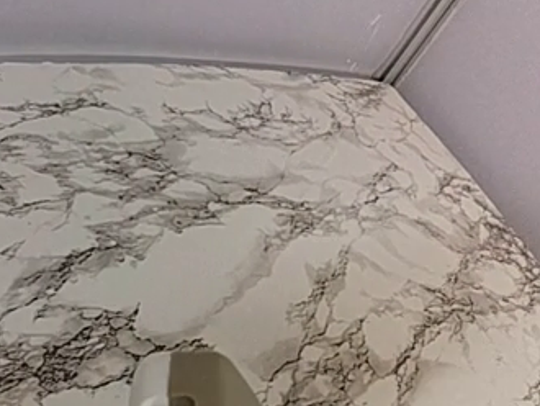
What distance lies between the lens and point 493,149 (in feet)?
2.644

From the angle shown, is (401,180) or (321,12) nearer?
(401,180)

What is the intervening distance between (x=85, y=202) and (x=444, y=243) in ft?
1.332

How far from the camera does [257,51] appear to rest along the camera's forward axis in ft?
2.338

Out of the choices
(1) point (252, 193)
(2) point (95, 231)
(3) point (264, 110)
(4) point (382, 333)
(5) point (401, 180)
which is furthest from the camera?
(5) point (401, 180)

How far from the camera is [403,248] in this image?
0.562 metres

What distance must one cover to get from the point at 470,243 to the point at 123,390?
1.581 feet

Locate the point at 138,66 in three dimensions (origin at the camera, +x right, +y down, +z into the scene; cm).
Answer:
(-13.6, -14.6, 56.1)

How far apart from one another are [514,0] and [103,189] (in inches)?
26.33

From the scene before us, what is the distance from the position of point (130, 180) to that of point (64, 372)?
7.13 inches

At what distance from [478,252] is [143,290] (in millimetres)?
441

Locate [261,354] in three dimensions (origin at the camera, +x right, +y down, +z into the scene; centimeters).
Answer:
(-0.6, 10.6, 38.0)

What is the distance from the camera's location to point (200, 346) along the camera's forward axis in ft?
1.176

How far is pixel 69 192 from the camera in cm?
39.7

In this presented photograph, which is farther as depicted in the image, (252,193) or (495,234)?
(495,234)

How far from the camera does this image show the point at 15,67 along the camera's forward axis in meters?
0.467

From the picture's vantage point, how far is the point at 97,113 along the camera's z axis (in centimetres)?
47.5

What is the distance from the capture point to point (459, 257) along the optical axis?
610mm

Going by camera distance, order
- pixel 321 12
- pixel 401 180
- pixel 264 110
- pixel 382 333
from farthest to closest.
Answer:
pixel 321 12 > pixel 401 180 > pixel 264 110 > pixel 382 333

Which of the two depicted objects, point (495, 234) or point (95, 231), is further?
point (495, 234)

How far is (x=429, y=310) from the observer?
0.514m

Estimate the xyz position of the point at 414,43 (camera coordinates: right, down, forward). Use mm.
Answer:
(239, -263, 865)

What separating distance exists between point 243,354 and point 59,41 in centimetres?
37.4
